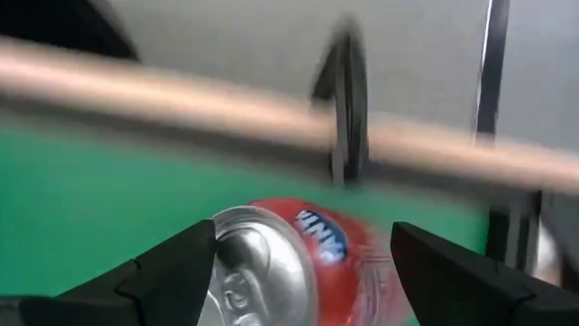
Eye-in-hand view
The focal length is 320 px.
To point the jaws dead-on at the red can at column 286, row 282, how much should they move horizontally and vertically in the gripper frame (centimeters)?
It's 0.6 centimeters to the left and 2.4 centimeters down.

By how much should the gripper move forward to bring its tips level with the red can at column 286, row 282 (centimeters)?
Close to 0.5 centimeters.

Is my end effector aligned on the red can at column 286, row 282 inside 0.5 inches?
No.

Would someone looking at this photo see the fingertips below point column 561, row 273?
No.

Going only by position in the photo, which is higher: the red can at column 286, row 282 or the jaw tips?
In the photo, the jaw tips appear higher than the red can at column 286, row 282.

